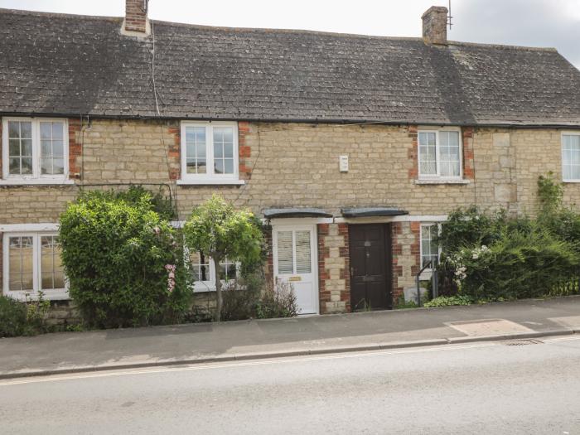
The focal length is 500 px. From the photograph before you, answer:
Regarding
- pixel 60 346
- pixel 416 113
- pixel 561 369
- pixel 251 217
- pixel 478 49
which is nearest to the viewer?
pixel 561 369

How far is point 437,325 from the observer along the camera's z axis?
9.88m

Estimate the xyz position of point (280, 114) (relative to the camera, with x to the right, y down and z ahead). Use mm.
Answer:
(-244, -2630, 12750)

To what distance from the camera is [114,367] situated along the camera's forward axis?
7.69 metres

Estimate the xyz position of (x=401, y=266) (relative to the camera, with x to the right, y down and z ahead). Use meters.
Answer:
(2.94, 1.29, 13.15)

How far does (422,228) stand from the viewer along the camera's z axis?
13.6 metres

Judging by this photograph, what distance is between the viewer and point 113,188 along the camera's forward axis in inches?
462

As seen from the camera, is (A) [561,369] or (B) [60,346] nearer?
(A) [561,369]

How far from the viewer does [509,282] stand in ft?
39.5

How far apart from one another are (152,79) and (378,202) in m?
6.68

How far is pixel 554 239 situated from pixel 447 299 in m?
3.46

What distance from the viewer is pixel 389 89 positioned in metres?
14.1

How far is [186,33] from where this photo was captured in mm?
14312

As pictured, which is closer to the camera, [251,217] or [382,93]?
[251,217]

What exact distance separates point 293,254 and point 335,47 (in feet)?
21.9

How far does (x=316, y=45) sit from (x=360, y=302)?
25.5ft

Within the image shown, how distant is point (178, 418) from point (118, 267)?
5208 mm

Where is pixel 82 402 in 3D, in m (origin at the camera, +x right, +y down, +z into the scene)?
(-2.52, 2.24, 6.05)

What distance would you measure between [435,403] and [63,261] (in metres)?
7.79

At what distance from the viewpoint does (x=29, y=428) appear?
5.21 metres

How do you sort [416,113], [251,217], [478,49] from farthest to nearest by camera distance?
[478,49] → [416,113] → [251,217]

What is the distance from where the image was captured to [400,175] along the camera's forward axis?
43.9ft

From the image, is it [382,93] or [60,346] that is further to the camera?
[382,93]
